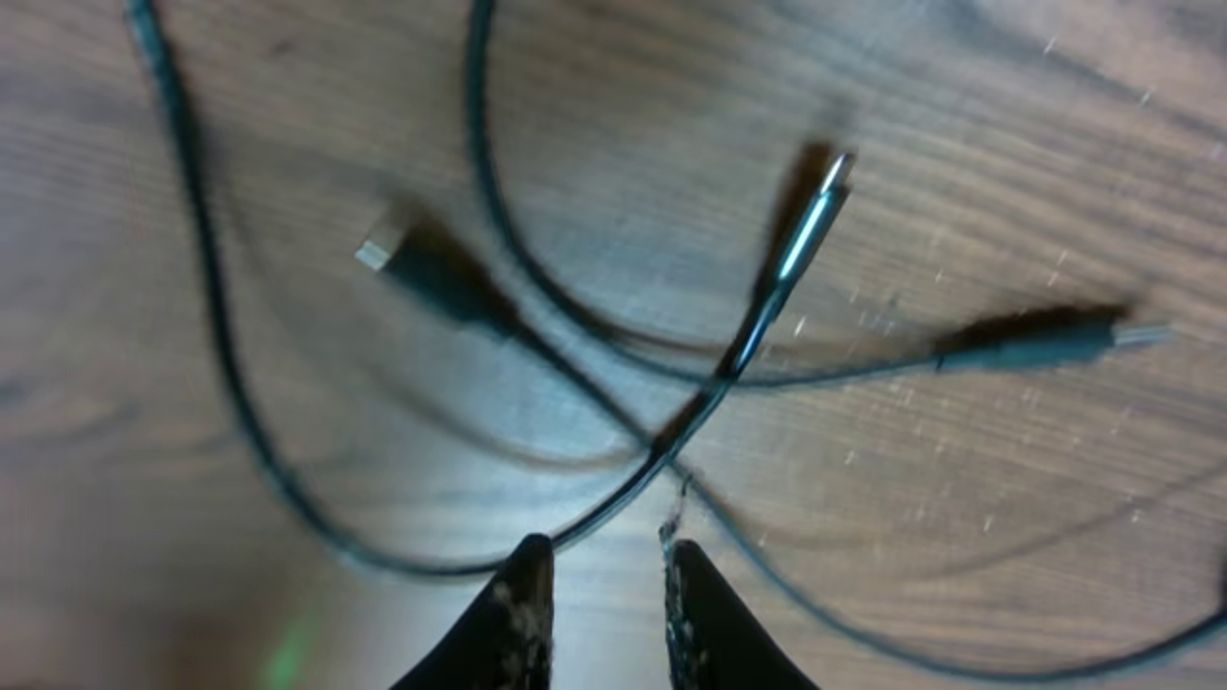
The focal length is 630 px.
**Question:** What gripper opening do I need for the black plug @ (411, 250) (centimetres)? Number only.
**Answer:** 1.6

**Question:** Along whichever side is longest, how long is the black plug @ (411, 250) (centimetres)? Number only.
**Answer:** 4.1

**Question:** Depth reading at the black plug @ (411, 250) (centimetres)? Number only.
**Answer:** 14.2

